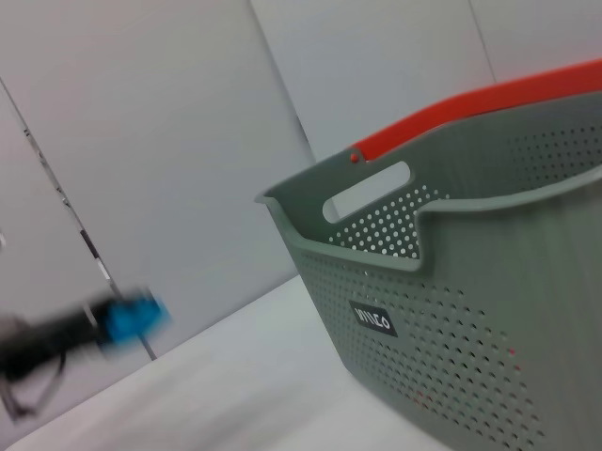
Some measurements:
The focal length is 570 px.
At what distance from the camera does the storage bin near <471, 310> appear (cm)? Approx. 29.8 cm.
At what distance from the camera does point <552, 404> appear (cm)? Approx. 28.5 cm.
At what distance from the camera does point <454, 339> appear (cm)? Approx. 32.8 cm.
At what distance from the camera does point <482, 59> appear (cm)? Approx. 58.9 cm.
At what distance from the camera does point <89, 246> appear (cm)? Approx. 82.1 cm.
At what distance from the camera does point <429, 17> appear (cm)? Approx. 62.2 cm.
